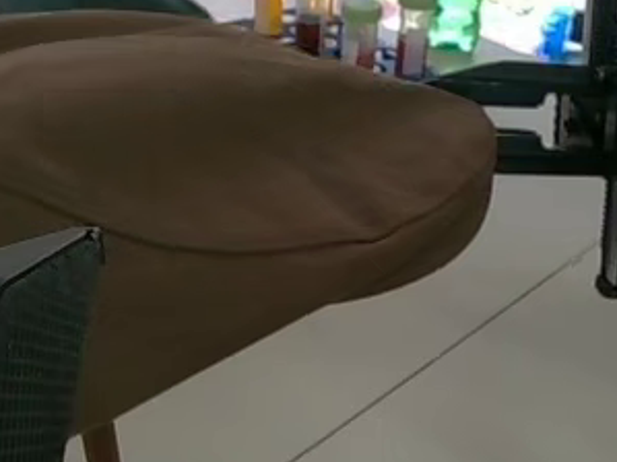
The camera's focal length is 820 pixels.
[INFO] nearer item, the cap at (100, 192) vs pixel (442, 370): cap at (100, 192)
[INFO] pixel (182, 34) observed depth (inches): 9.7
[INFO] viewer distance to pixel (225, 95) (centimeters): 21.2
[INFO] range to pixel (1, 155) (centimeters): 18.1
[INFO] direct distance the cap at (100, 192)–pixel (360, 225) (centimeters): 6.4
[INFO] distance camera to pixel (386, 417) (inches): 18.3
